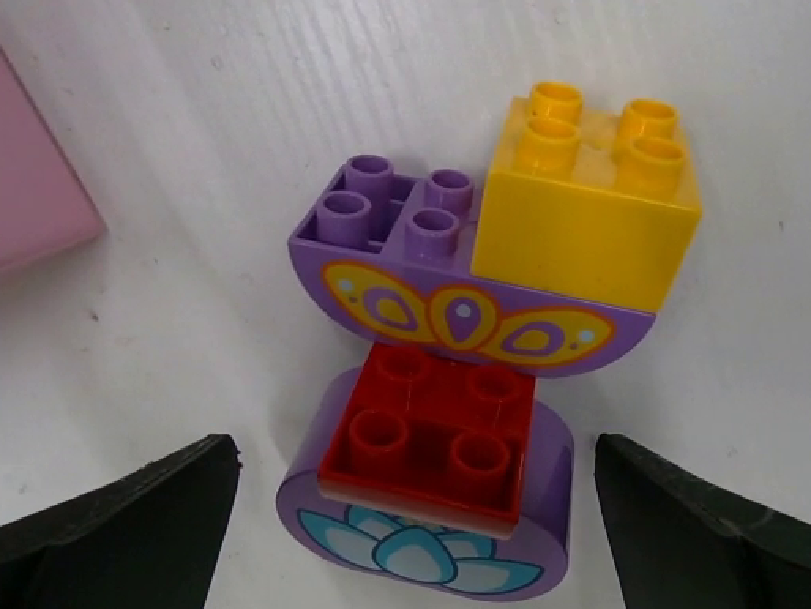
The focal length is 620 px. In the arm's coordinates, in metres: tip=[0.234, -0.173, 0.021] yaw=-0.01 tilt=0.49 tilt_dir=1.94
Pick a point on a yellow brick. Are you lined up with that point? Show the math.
Yellow brick: pixel (590, 215)
Where the gripper would land: (411, 448)
Offset right in the picture ≈ 0.035 m
Offset up in the picture ≈ 0.061 m
Picture right, in the arm's axes = (cos(yaw), sin(yaw)) = (cos(-0.01), sin(-0.01)) = (1.000, -0.010)
Picture up, in the arm's axes = (-sin(yaw), cos(yaw)) = (0.010, 1.000)
Move = offset right × picture right + offset up × picture up = 0.035 × (1.000, -0.010) + 0.061 × (0.010, 1.000) = (0.036, 0.061) m
Goal = tip + move = (0.234, -0.173) + (0.036, 0.061) = (0.270, -0.112) m
Length of the move = √(0.036² + 0.061²) = 0.071 m
Lined up (within 0.02 m)? 0.071 ≥ 0.02, so no
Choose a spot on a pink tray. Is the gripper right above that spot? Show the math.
Pink tray: pixel (8, 202)
Where the gripper would land: (411, 448)
Offset right in the picture ≈ -0.080 m
Offset up in the picture ≈ 0.058 m
Picture right, in the arm's axes = (cos(yaw), sin(yaw)) = (cos(-0.01), sin(-0.01)) = (1.000, -0.010)
Picture up, in the arm's axes = (-sin(yaw), cos(yaw)) = (0.010, 1.000)
Move = offset right × picture right + offset up × picture up = -0.080 × (1.000, -0.010) + 0.058 × (0.010, 1.000) = (-0.079, 0.059) m
Goal = tip + move = (0.234, -0.173) + (-0.079, 0.059) = (0.155, -0.114) m
Length of the move = √((-0.079)² + 0.059²) = 0.099 m
Lined up (within 0.02 m)? 0.099 ≥ 0.02, so no
